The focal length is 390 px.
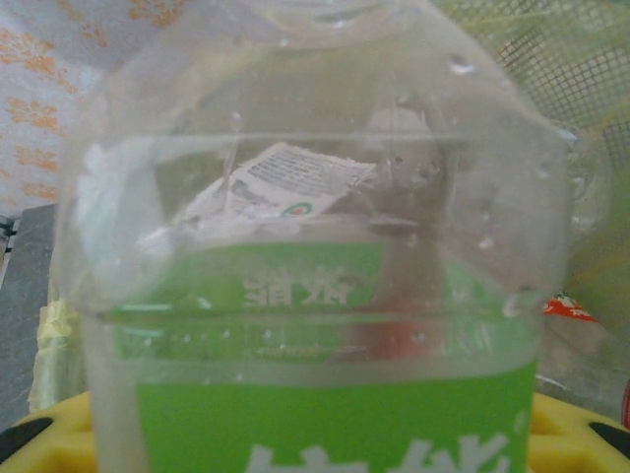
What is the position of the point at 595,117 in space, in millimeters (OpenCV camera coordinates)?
(116, -49, 160)

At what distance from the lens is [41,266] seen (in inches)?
21.90

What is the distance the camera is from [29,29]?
1.055 feet

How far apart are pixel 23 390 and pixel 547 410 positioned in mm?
616

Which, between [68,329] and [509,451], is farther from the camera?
[68,329]

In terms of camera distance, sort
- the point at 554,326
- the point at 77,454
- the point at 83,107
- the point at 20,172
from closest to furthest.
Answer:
the point at 77,454 < the point at 554,326 < the point at 83,107 < the point at 20,172

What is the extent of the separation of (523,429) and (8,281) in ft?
2.325

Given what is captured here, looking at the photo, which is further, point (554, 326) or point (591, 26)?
point (554, 326)

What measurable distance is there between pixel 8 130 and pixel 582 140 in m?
0.551

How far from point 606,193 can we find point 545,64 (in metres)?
0.070

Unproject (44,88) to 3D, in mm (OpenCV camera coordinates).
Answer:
(-275, -145, 382)

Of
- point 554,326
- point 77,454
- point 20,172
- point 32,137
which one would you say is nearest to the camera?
point 77,454

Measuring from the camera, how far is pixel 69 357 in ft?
0.463

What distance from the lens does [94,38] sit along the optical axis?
0.332 meters

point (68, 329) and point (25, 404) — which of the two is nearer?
point (68, 329)

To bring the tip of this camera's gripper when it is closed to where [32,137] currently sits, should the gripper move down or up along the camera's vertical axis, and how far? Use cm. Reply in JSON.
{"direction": "up", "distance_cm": 14.9}

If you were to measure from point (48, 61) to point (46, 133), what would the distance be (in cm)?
12.4

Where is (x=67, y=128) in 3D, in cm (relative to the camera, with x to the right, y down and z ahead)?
(-29.0, -12.1, 44.0)

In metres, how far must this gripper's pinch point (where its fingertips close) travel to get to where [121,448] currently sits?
0.047

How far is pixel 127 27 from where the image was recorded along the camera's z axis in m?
0.321

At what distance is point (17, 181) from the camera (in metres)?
0.540

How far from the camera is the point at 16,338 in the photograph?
0.522 metres

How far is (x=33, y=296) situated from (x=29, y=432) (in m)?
0.601

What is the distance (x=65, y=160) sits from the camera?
488 millimetres

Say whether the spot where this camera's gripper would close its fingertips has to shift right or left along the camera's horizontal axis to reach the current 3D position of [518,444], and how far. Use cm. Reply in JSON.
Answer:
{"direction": "right", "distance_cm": 3.0}

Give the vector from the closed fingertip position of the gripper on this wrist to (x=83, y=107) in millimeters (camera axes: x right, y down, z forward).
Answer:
(-253, -169, 315)

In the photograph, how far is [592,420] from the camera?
0.064 m
